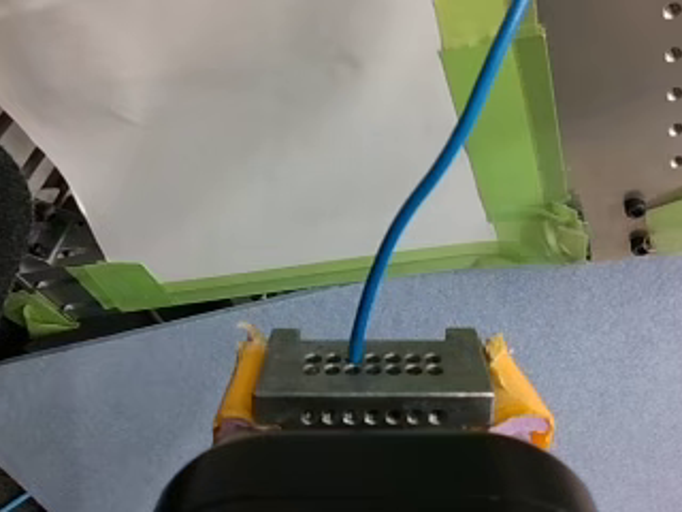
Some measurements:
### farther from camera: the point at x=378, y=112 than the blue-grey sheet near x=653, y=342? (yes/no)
no

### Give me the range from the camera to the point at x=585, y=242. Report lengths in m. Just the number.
0.345

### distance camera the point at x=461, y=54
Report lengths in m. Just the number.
0.277

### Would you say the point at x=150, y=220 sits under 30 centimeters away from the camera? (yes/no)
no

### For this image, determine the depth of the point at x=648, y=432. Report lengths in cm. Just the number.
49.4

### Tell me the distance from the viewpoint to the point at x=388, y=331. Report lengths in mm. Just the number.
456

